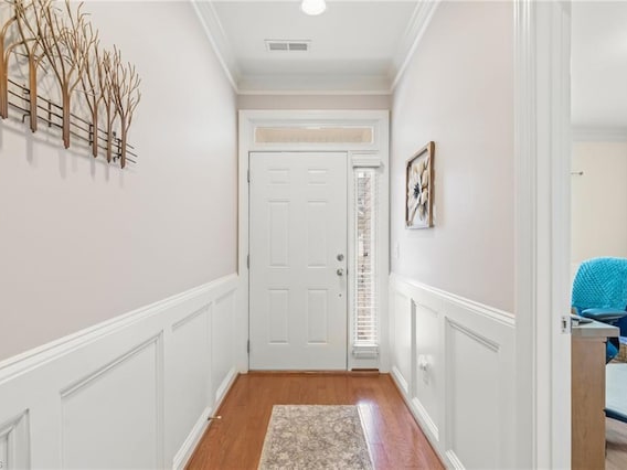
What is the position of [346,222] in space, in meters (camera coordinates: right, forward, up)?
(0.29, 3.31, 0.12)

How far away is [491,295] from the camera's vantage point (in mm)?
1450

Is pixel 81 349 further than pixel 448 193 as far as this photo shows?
No

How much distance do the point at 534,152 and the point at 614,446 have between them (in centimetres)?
197

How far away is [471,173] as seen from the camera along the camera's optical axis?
164cm

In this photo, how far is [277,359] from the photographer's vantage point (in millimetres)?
3327

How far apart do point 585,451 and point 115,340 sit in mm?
1952

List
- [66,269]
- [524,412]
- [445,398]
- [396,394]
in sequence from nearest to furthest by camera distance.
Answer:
[66,269] → [524,412] → [445,398] → [396,394]

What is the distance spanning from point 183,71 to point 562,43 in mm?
1704

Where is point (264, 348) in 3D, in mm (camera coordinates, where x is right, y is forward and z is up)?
(-449, 3326, -1032)

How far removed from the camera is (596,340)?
1561mm

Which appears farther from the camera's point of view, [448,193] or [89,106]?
[448,193]

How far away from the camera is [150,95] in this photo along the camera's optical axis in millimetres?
1567

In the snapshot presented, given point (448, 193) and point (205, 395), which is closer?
point (448, 193)

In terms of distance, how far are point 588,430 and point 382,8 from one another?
250 cm

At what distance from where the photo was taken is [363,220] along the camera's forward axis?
336 cm

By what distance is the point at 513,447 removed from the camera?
131cm

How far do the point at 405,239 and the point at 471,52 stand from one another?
4.63 ft

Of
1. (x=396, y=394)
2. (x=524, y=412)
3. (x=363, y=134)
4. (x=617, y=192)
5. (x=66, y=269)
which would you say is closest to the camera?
(x=66, y=269)

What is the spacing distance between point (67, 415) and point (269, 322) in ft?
7.77

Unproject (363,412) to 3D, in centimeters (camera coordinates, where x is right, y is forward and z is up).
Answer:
(34, 252, -122)

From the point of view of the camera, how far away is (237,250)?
10.7 feet

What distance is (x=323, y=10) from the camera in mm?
2290
